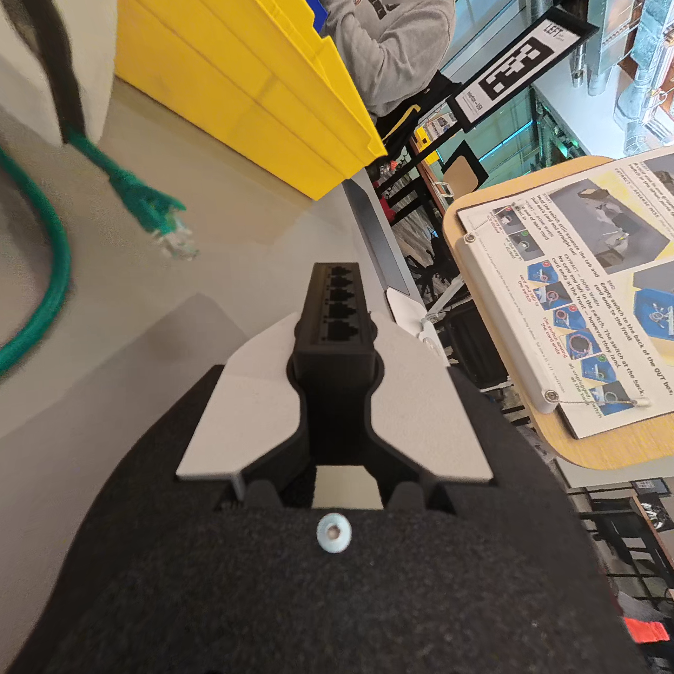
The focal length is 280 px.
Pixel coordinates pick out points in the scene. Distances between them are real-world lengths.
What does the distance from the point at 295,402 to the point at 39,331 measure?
11.0 cm

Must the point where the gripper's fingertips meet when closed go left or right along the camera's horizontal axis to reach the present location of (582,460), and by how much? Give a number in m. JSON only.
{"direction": "right", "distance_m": 0.233}

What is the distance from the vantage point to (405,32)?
854 millimetres

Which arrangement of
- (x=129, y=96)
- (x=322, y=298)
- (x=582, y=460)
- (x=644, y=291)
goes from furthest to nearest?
(x=644, y=291) → (x=582, y=460) → (x=129, y=96) → (x=322, y=298)

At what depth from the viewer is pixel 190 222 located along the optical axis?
0.196 metres

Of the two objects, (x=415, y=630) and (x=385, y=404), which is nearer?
(x=415, y=630)

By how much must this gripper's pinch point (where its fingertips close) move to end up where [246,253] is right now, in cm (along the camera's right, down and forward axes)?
(-7.2, -5.7, 8.5)

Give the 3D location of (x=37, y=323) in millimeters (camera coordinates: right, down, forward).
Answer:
(-116, -5, 109)

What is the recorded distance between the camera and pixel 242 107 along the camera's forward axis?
0.239 m

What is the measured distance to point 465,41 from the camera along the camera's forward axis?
4.888m

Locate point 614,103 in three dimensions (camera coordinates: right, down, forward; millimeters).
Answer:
(3873, -3261, 3941)

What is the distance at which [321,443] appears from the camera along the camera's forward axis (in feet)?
0.323

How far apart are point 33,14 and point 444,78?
1.409 m

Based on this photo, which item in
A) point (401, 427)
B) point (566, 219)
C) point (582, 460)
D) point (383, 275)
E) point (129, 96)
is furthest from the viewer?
point (383, 275)

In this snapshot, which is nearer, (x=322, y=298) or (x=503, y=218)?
(x=322, y=298)

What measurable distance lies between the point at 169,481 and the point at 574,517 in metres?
0.083

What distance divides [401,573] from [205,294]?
0.586ft

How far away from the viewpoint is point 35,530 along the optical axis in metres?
0.091

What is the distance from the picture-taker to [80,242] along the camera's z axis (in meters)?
0.138

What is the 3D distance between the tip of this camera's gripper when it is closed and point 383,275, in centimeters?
34.0

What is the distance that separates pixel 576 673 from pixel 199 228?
24.1 cm

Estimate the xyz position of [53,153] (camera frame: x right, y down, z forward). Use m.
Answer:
(-0.146, -0.095, 0.146)

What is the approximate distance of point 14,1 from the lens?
8.6 centimetres

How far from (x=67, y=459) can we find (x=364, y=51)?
118.8 cm

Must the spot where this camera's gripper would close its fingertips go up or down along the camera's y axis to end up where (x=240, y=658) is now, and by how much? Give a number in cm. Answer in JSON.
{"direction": "down", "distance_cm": 5.2}

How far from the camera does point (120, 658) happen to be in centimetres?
3.7
